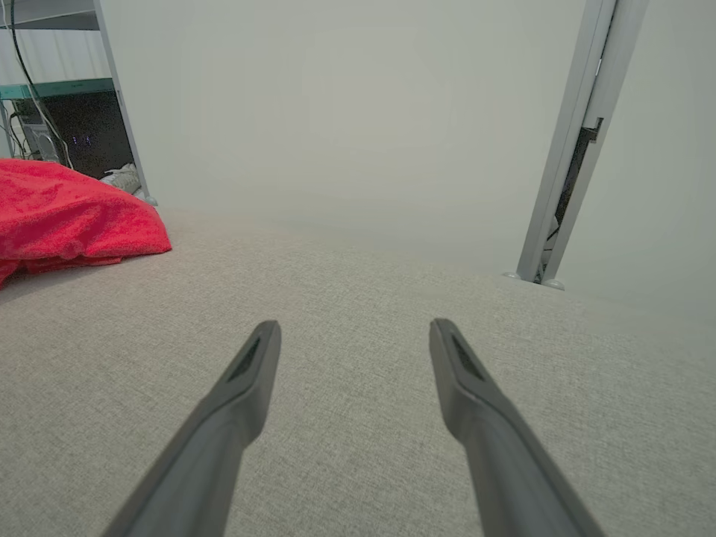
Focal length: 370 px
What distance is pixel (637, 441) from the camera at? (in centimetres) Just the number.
19.7
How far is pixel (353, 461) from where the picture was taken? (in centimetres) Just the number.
18.1
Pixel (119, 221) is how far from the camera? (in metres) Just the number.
0.342
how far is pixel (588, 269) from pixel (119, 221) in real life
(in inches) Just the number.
21.5
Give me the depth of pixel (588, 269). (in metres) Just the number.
0.478
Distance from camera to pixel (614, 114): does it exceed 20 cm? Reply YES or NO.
YES
